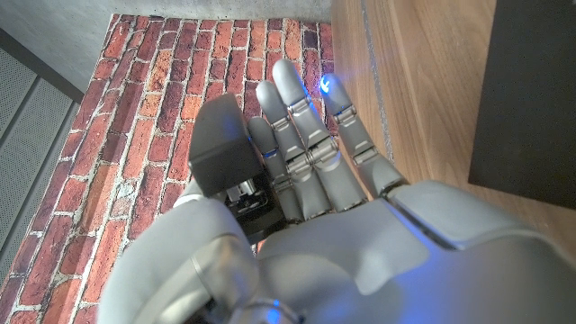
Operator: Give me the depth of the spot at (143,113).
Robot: 656 millimeters
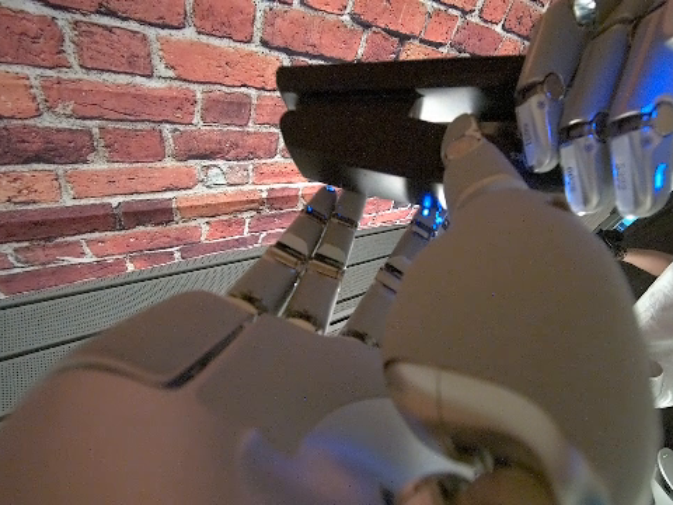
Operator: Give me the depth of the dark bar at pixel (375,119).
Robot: 145 millimeters
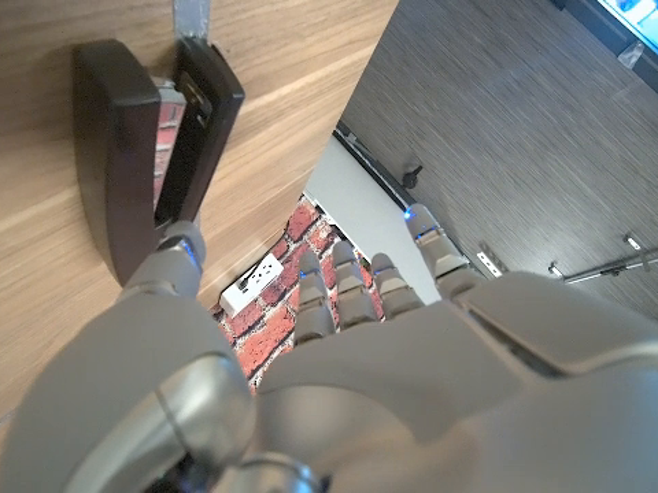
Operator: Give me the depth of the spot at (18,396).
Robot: 254 millimeters
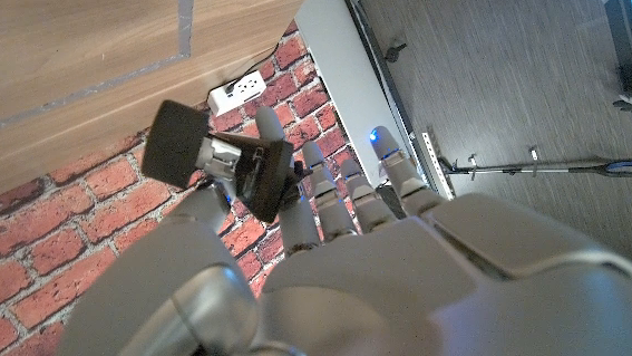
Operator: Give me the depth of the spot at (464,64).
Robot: 1407 millimeters
